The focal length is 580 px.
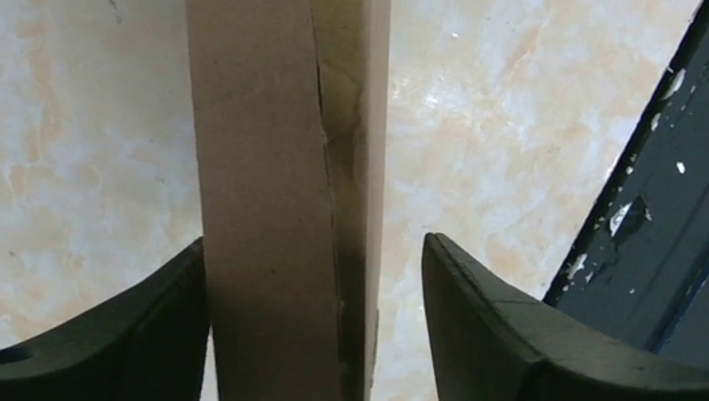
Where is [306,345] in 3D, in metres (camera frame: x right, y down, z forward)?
(-0.010, 0.029, 0.119)

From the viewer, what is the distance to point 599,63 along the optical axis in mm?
255

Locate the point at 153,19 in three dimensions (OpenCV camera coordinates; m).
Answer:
(-0.082, -0.073, 0.227)

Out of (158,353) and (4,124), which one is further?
(4,124)

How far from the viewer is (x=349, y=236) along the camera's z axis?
0.11m

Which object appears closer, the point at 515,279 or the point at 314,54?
the point at 314,54

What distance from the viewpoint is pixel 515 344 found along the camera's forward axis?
0.278ft

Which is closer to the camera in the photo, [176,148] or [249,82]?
[249,82]

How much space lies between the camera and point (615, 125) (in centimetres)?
26.5

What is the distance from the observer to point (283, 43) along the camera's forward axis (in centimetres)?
10.1

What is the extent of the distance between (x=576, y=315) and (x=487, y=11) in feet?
0.51

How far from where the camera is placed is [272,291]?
0.12 m

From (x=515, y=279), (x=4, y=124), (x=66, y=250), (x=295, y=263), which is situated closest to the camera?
(x=295, y=263)

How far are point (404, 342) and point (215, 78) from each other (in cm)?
21.5

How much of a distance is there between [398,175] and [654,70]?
0.398 feet

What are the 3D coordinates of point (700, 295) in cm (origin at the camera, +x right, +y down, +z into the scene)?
(17.0, 4.7, 29.5)

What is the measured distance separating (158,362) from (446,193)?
19.2cm

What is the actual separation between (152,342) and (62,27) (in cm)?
18.5

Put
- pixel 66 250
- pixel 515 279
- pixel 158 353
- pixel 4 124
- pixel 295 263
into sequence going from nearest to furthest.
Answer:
pixel 158 353 < pixel 295 263 < pixel 4 124 < pixel 66 250 < pixel 515 279

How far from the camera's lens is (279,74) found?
4.06 inches

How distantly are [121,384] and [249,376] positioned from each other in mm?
51

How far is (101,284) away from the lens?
26.3cm

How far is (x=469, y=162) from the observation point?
0.865 feet
